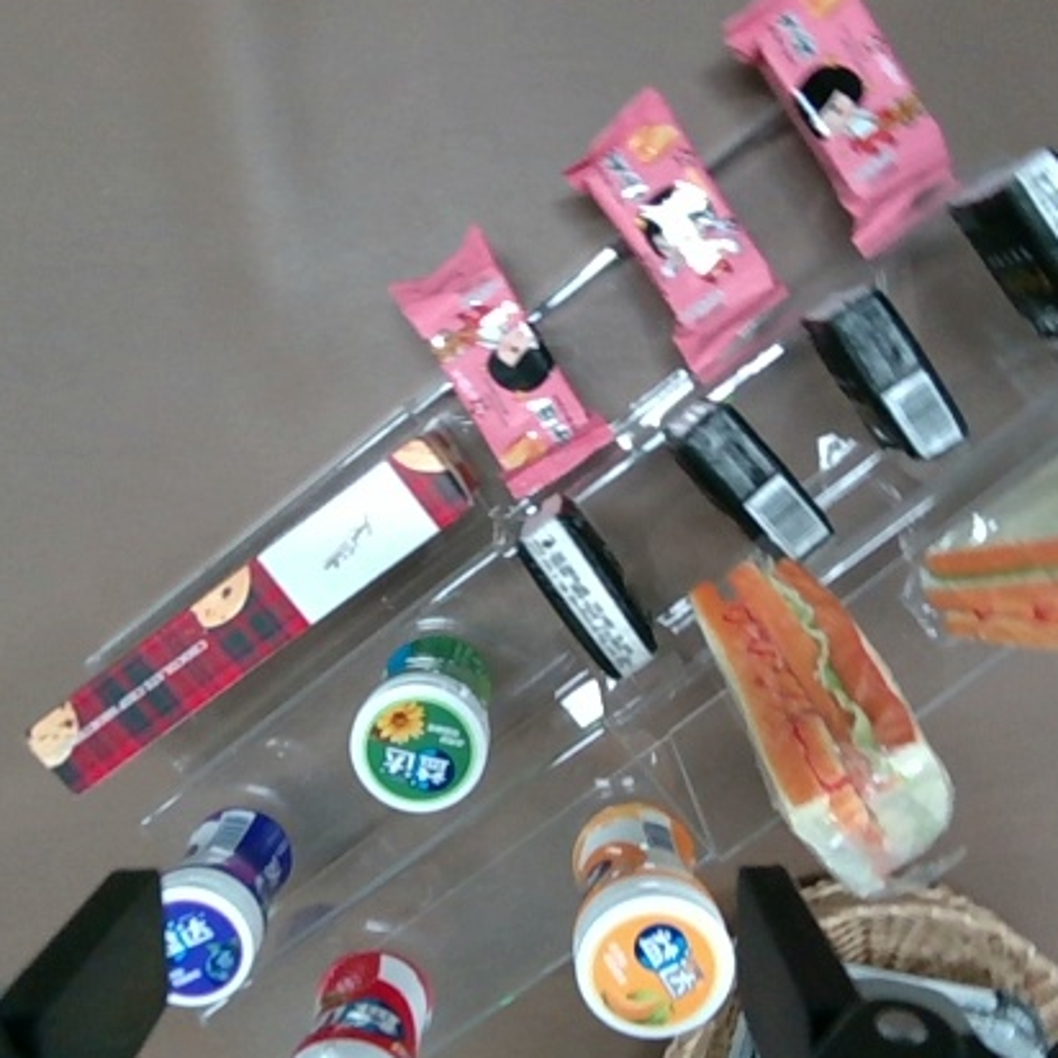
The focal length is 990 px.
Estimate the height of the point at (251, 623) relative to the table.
About 10.9 cm.
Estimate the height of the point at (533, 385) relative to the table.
About 6.6 cm.
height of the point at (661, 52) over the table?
About 0.0 cm.
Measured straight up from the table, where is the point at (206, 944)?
About 17.0 cm.
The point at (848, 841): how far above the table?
About 24.6 cm.
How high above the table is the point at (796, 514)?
About 14.2 cm.
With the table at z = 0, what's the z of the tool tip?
About 40.4 cm.
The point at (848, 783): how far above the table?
About 25.1 cm.
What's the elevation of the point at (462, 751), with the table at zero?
About 16.7 cm.
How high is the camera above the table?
About 54.9 cm.
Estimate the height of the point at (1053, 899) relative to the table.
About 0.0 cm.
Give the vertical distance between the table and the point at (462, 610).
About 2.3 cm.
